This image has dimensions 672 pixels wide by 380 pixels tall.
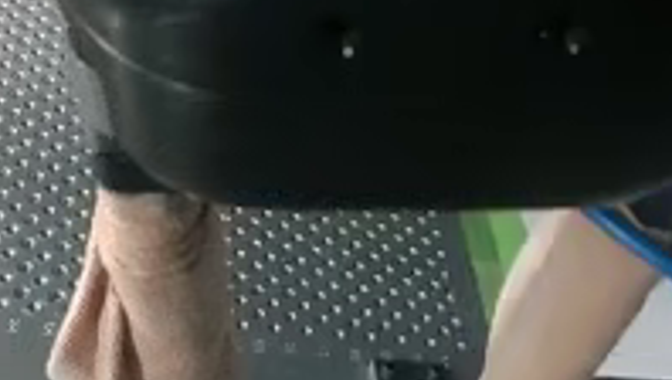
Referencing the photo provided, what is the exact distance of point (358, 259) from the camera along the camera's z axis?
0.680 metres

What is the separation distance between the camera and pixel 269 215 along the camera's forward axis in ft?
2.261

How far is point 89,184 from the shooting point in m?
0.670

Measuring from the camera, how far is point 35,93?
722 millimetres

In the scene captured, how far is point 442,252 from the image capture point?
70.7 centimetres

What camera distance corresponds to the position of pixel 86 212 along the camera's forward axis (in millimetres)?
651
